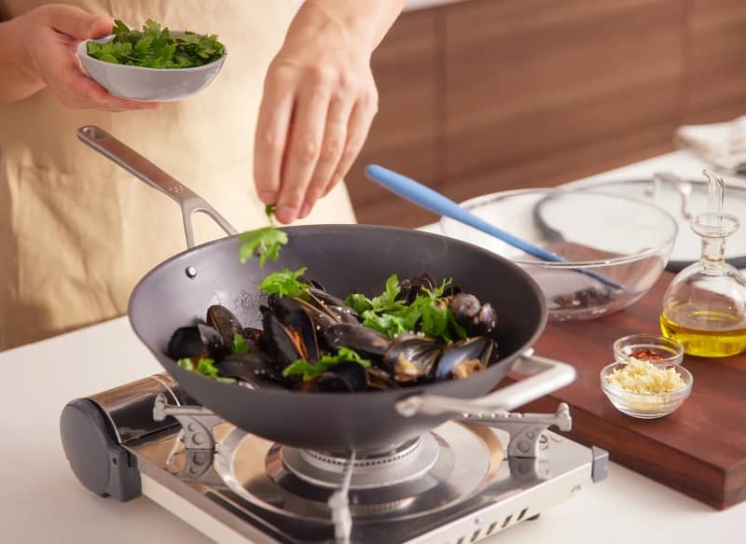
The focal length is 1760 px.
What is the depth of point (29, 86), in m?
1.775
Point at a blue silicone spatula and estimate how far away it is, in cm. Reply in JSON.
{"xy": [462, 215], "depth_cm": 160.1}
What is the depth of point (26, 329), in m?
1.847
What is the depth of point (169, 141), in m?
1.838
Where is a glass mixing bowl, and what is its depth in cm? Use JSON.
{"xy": [580, 242], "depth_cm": 170.8}
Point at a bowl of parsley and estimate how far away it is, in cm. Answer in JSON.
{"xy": [152, 61], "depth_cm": 158.9}
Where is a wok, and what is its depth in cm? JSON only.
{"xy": [338, 276], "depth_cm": 139.9}
